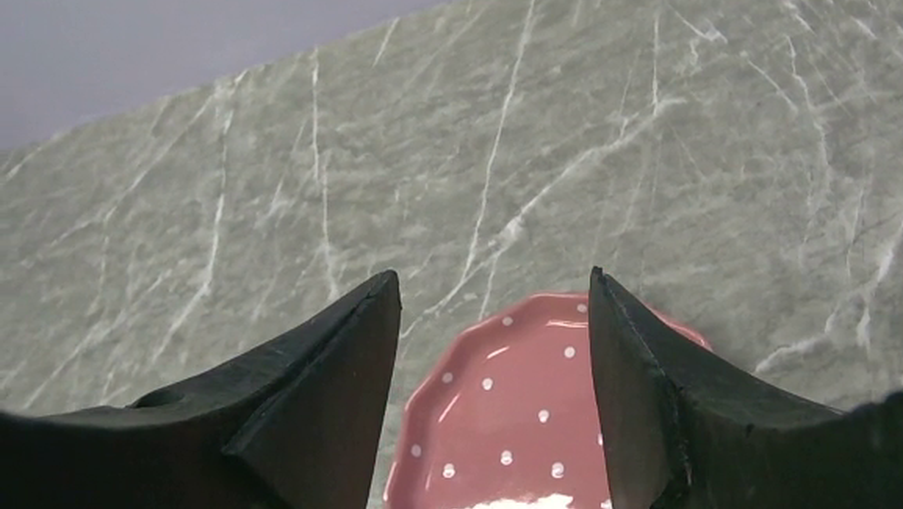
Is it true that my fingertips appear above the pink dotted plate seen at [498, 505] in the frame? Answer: yes
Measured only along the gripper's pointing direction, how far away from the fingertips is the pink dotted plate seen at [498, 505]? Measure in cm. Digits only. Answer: 0.6
